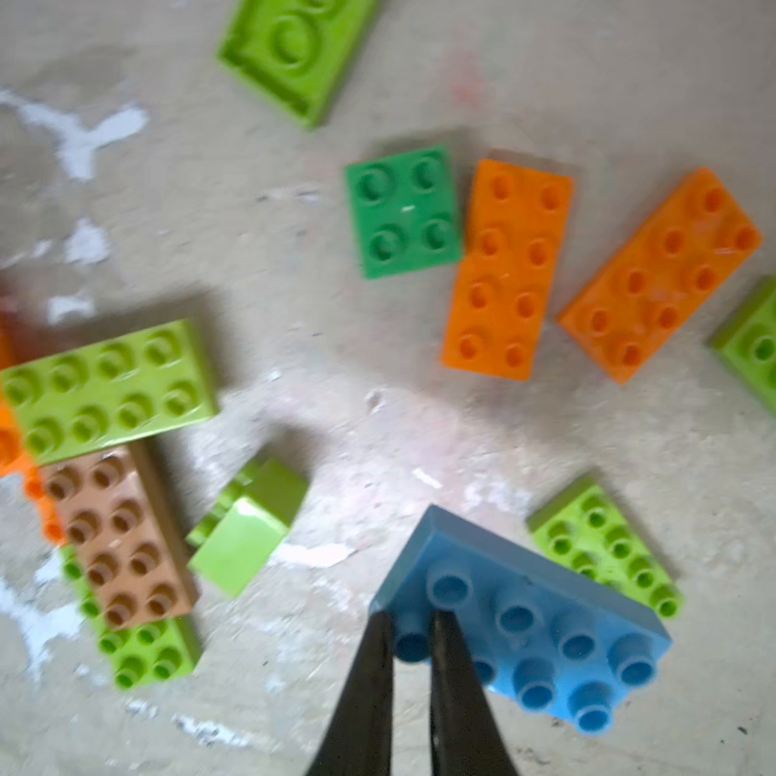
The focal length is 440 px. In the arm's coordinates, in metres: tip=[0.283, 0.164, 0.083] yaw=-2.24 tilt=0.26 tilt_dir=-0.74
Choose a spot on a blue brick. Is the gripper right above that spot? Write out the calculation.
Blue brick: at (529, 626)
Where the gripper would land: (406, 481)
Offset right in the picture ≈ 0.025 m
Offset up in the picture ≈ 0.005 m (measured parallel to the ground, though from here the point appears below the landing spot)
Picture right, in the arm's axes = (cos(yaw), sin(yaw)) = (cos(-2.24), sin(-2.24)) = (-0.620, -0.784)
Picture up, in the arm's axes = (-sin(yaw), cos(yaw)) = (0.784, -0.620)
Move = offset right × picture right + offset up × picture up = 0.025 × (-0.620, -0.784) + 0.005 × (0.784, -0.620) = (-0.012, -0.023) m
Target = tip + move = (0.283, 0.164) + (-0.012, -0.023) = (0.271, 0.141) m
Distance to move = √((-0.012)² + (-0.023)²) = 0.026 m
Lined up (within 0.02 m)? 0.026 ≥ 0.02, so no
